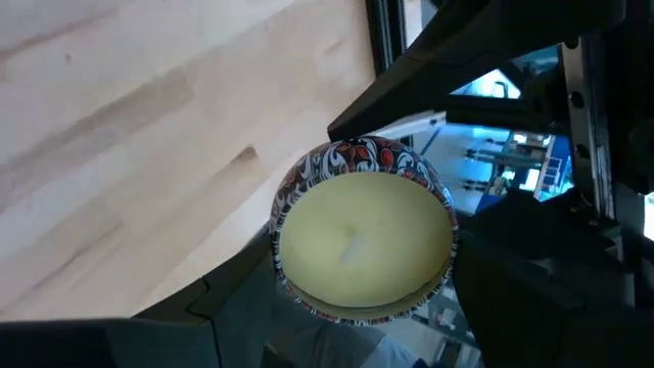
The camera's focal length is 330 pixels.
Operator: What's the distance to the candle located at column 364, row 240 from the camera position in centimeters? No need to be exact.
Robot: 11 centimeters.
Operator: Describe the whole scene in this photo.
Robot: A round container with a patterned rim and a pale yellow inside is held between dark gripper fingers. A light wooden surface fills the upper left, and a cluttered, bluish room is visible in the background on the right.
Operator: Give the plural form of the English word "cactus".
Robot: Cacti (or cactuses)
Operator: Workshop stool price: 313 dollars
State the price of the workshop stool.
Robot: The workshop stool costs 313 dollars.
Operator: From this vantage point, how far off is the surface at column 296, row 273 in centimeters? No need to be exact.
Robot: 11 centimeters.
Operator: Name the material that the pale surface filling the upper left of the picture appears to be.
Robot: It appears to be light-coloured wood.
